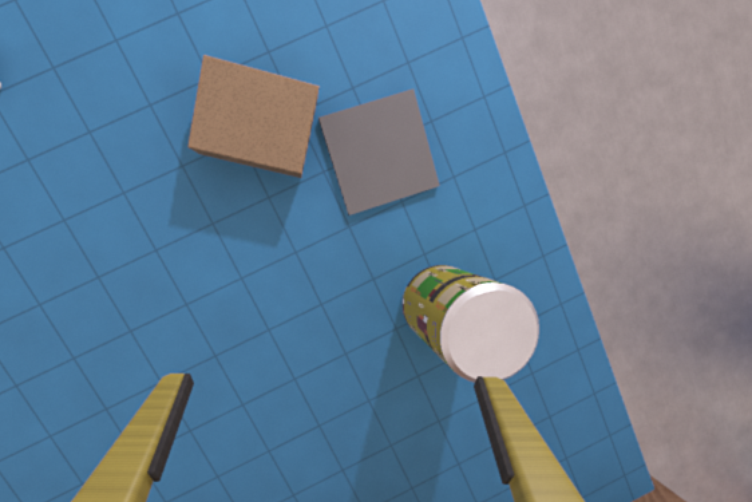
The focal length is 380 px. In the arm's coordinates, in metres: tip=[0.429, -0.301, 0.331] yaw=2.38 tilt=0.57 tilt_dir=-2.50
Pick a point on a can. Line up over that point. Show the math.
Can: at (471, 321)
Where the gripper would land: (311, 268)
Gap right in the image: about 0.108 m
Gap up in the image: about -0.023 m
Image right, in the arm's axes = (cos(yaw), sin(yaw)) = (cos(2.38), sin(2.38)) = (-0.724, 0.690)
Image up, in the arm's axes = (-sin(yaw), cos(yaw)) = (-0.690, -0.724)
Move = gap right * image right + gap up * image up = 0.108 * (-0.724, 0.690) + (-0.023) * (-0.690, -0.724) = (-0.062, 0.091) m
Target = tip + move = (0.429, -0.301) + (-0.062, 0.091) = (0.367, -0.210) m
Length of the move = sqrt((-0.062)^2 + 0.091^2) = 0.110 m
Lined up before moving (within 0.02 m)? 0.110 >= 0.02, so no
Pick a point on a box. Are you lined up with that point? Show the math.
Box: at (252, 117)
Where the gripper would land: (311, 268)
Gap right in the image: about -0.047 m
Gap up in the image: about 0.125 m
Image right, in the arm's axes = (cos(yaw), sin(yaw)) = (cos(2.38), sin(2.38)) = (-0.724, 0.690)
Image up, in the arm's axes = (-sin(yaw), cos(yaw)) = (-0.690, -0.724)
Move = gap right * image right + gap up * image up = -0.047 * (-0.724, 0.690) + 0.125 * (-0.690, -0.724) = (-0.052, -0.123) m
Target = tip + move = (0.429, -0.301) + (-0.052, -0.123) = (0.377, -0.424) m
Length of the move = sqrt((-0.052)^2 + (-0.123)^2) = 0.134 m
Lined up (within 0.02 m)? 0.134 >= 0.02, so no
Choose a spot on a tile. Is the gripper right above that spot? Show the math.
Tile: at (379, 151)
Where the gripper would land: (311, 268)
Gap right in the image: about 0.061 m
Gap up in the image: about 0.107 m
Image right, in the arm's axes = (cos(yaw), sin(yaw)) = (cos(2.38), sin(2.38)) = (-0.724, 0.690)
Image up, in the arm's axes = (-sin(yaw), cos(yaw)) = (-0.690, -0.724)
Move = gap right * image right + gap up * image up = 0.061 * (-0.724, 0.690) + 0.107 * (-0.690, -0.724) = (-0.118, -0.035) m
Target = tip + move = (0.429, -0.301) + (-0.118, -0.035) = (0.311, -0.336) m
Length of the move = sqrt((-0.118)^2 + (-0.035)^2) = 0.123 m
Lined up (within 0.02 m)? 0.123 >= 0.02, so no
